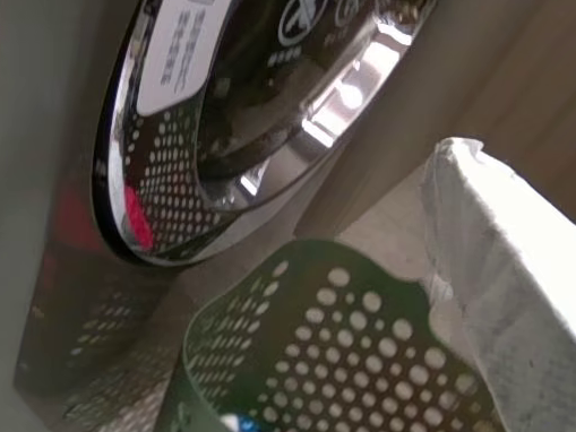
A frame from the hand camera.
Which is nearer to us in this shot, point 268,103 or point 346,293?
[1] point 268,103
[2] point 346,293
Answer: [1] point 268,103
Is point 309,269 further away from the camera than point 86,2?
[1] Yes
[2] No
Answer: [1] Yes
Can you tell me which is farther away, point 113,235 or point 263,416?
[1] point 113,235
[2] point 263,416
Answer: [2] point 263,416
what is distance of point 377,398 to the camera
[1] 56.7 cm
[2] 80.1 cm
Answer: [2] 80.1 cm
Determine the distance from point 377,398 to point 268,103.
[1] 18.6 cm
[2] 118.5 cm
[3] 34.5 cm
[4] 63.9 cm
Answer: [3] 34.5 cm
